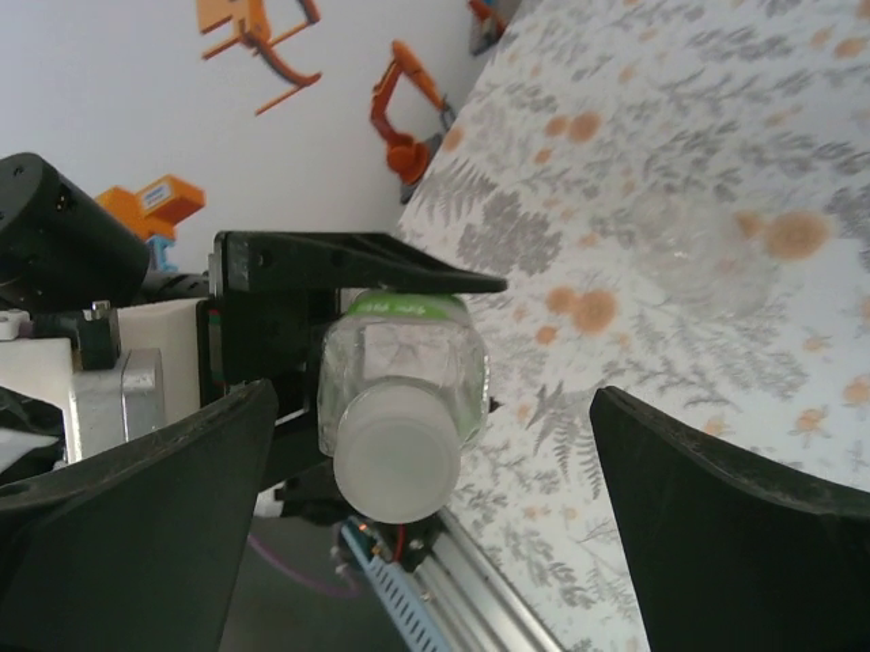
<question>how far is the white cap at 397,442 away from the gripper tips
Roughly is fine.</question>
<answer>Roughly 2 cm.</answer>
